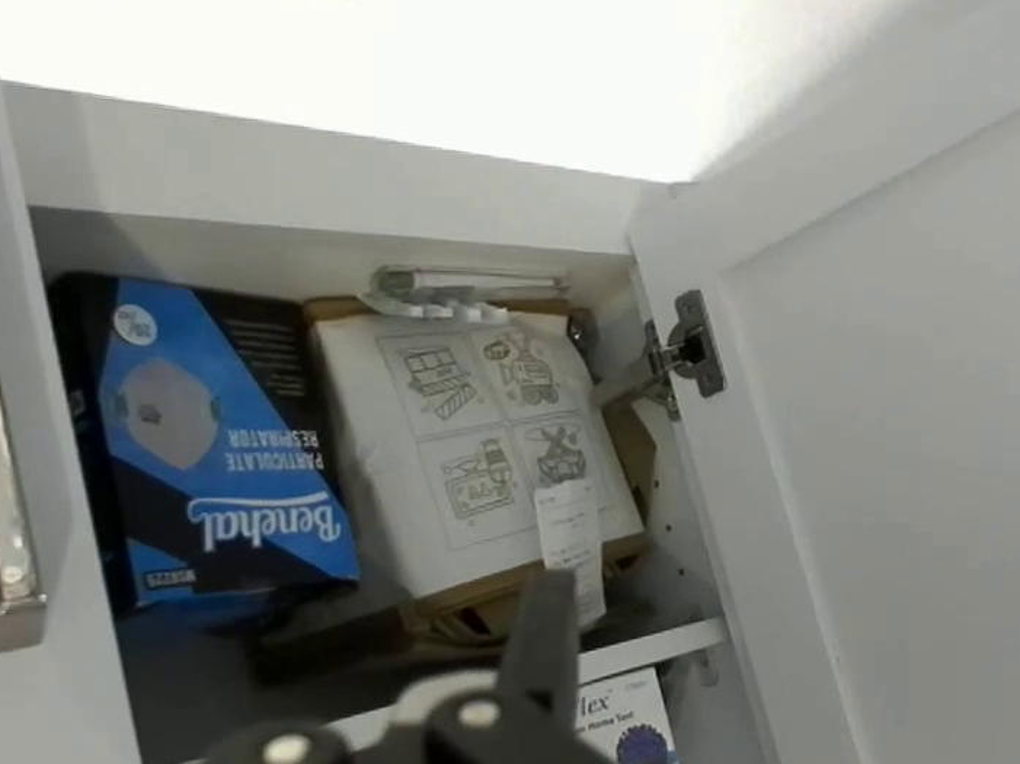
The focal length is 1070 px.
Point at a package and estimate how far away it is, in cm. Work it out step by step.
Location: (191, 373)
Opposite edges: (173, 285), (238, 604)
Span in the image = √((238 − 173)² + (604 − 285)²) = 326 px
Real span ≈ 17.2 cm
Distance = focal length × real span / span in the image = 1070 × 17.2 / 326 = 56.5 cm
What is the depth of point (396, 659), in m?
0.627
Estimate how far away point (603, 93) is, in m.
0.797
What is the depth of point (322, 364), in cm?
61.4
